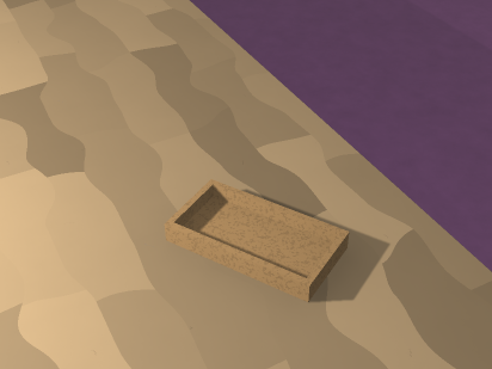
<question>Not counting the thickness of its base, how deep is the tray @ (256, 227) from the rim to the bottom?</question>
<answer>0.5 inches</answer>
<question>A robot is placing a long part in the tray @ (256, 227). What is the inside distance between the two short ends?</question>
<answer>5.0 inches</answer>
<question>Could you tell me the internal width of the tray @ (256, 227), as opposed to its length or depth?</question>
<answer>2.4 inches</answer>
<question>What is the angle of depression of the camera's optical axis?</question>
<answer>38°</answer>
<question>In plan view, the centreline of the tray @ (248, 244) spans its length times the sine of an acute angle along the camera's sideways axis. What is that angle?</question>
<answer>58°</answer>
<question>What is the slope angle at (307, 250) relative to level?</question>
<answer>0°</answer>
